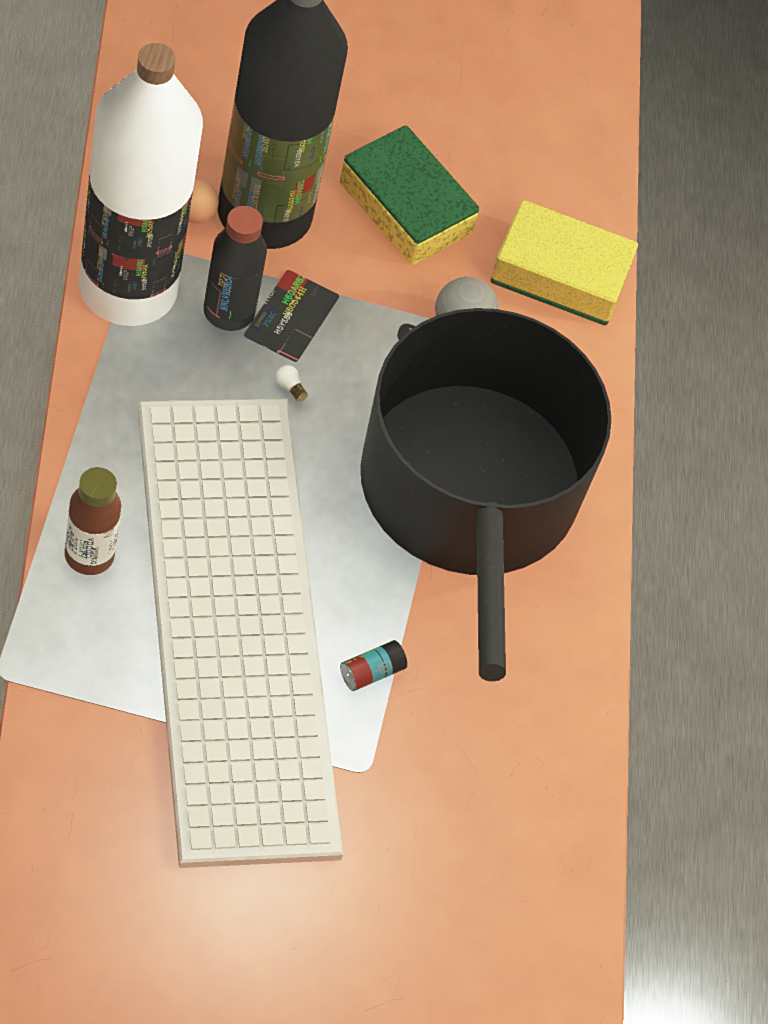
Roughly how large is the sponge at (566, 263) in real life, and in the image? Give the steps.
True size ~ 11.3 cm
Endpoints: (504, 240), (622, 284)
Size in pixels = sqrt((622 - 504)**2 + (284 - 240)**2) = 126 px
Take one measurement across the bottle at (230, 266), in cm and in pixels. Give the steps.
True size ~ 4.6 cm
Endpoints: (210, 263), (262, 272)
Size in pixels = sqrt((262 - 210)**2 + (272 - 263)**2) = 53 px
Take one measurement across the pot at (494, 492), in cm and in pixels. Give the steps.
True size ~ 19.2 cm
Endpoints: (366, 435), (570, 526)
Size in pixels = sqrt((570 - 366)**2 + (526 - 435)**2) = 223 px
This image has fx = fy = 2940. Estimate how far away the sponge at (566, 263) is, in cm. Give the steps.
Distance from the camera = focal length * true size / size in pixels = 2940 * 11.3 / 126 = 263.7 cm
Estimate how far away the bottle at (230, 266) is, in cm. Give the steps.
Distance from the camera = focal length * true size / size in pixels = 2940 * 4.6 / 53 = 255.2 cm
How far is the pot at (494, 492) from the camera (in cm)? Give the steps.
Distance from the camera = focal length * true size / size in pixels = 2940 * 19.2 / 223 = 253.1 cm
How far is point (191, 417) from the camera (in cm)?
252.0
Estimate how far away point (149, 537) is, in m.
2.466
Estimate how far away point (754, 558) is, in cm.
340.8
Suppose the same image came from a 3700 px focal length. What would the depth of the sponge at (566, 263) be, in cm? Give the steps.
Distance from the camera = focal length * true size / size in pixels = 3700 * 11.3 / 126 = 331.8 cm
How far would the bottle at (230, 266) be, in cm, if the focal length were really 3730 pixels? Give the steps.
Distance from the camera = focal length * true size / size in pixels = 3730 * 4.6 / 53 = 323.7 cm
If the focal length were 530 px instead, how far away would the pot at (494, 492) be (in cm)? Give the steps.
Distance from the camera = focal length * true size / size in pixels = 530 * 19.2 / 223 = 45.6 cm
